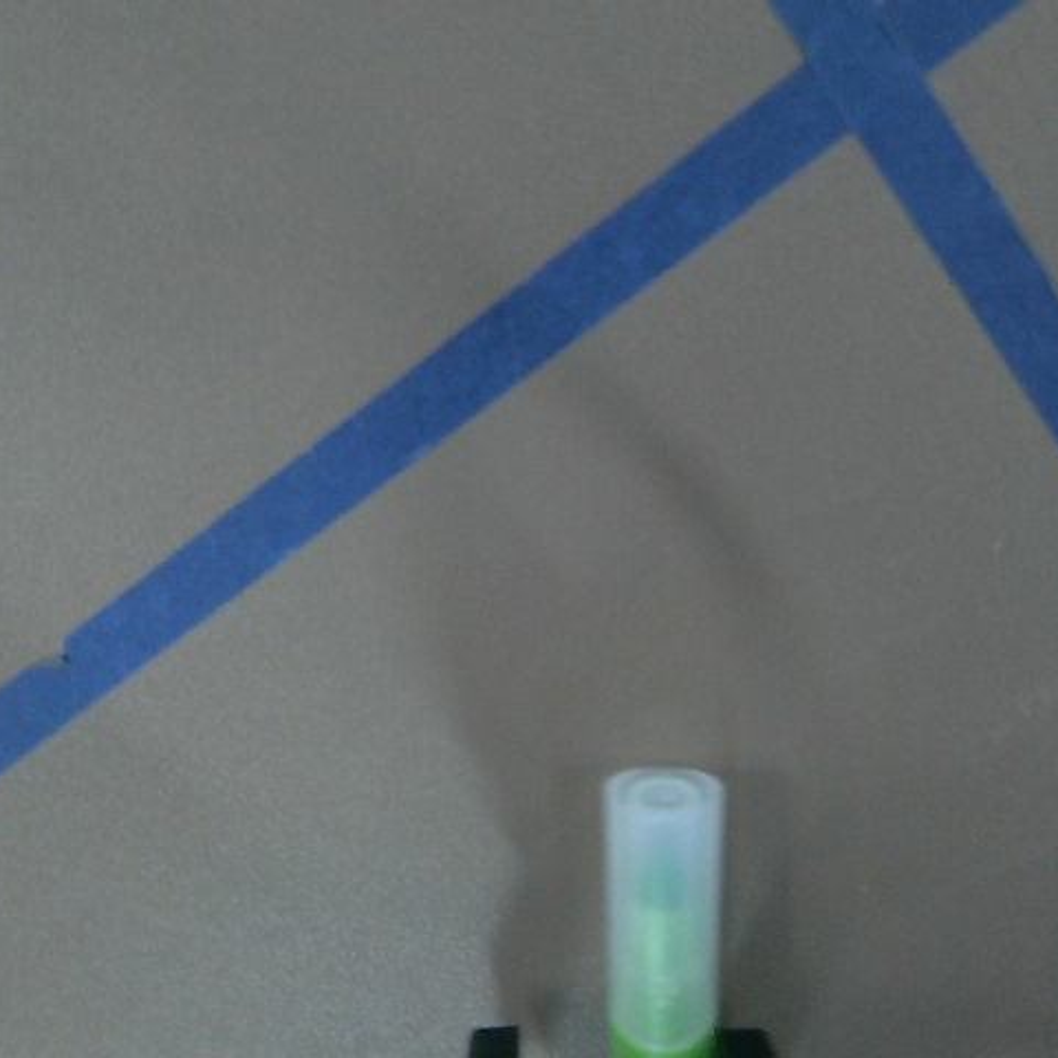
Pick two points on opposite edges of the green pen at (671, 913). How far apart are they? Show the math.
Actual span: about 1.5 cm
Opposite edges: (609, 913), (717, 913)
Span in the image = 717 - 609 = 108 px
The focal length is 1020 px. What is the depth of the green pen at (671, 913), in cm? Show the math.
Depth = focal length * actual span / span in the image = 1020 * 1.5 / 108 = 14.2 cm
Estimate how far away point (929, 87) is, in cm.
12.4
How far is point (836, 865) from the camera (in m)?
0.150
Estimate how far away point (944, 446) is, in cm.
13.5
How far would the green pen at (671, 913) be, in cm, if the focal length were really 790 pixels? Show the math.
Depth = focal length * actual span / span in the image = 790 * 1.5 / 108 = 11.0 cm
